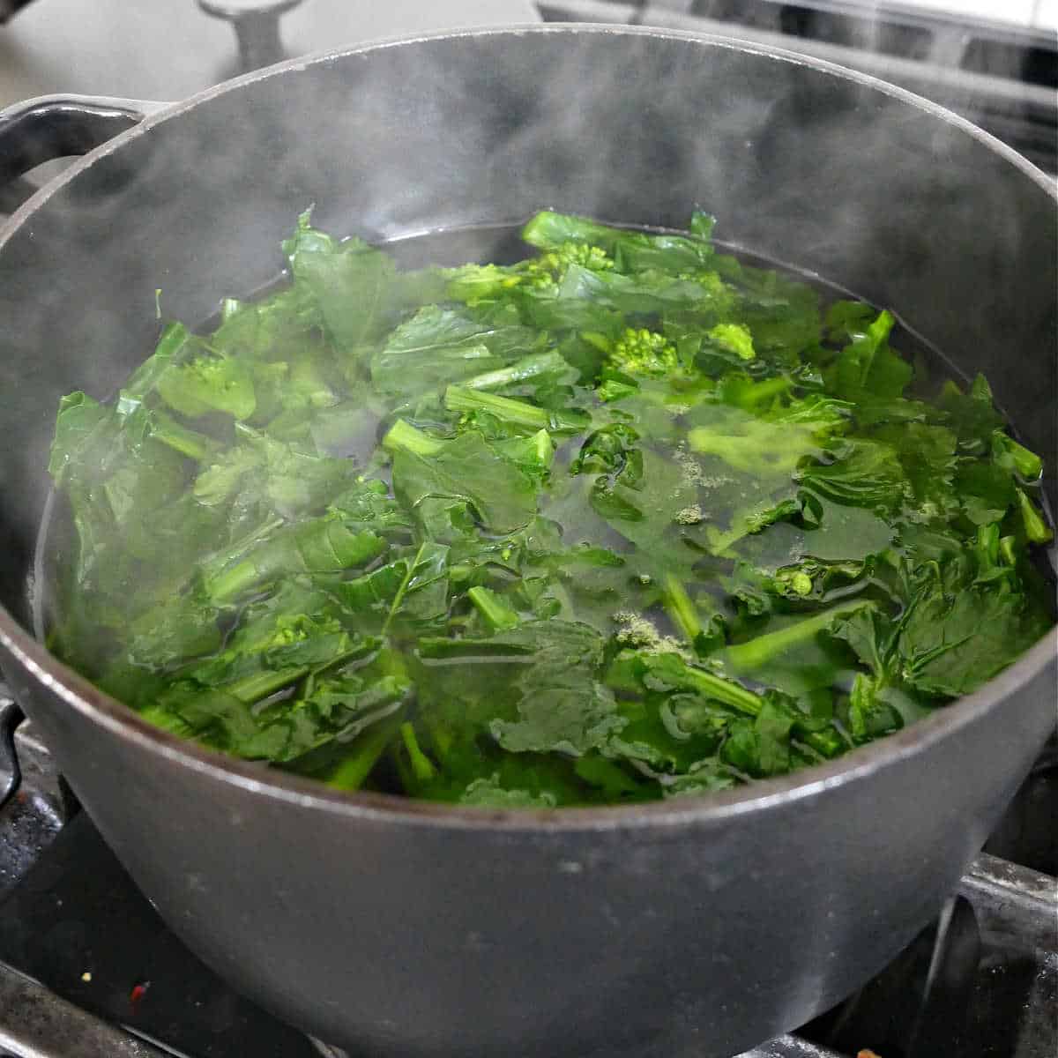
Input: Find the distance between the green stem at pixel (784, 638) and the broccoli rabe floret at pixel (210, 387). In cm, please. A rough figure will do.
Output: My estimate is 17 centimetres.
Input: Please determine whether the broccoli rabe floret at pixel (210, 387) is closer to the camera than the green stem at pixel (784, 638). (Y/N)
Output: N.
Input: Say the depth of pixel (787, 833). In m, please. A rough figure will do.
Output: Depth: 0.30 metres.
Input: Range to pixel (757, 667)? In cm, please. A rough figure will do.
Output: It's 40 centimetres away.
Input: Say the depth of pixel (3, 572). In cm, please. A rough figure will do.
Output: The camera is 41 centimetres from pixel (3, 572).
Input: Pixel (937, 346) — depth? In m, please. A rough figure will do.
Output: The camera is 0.50 metres from pixel (937, 346).
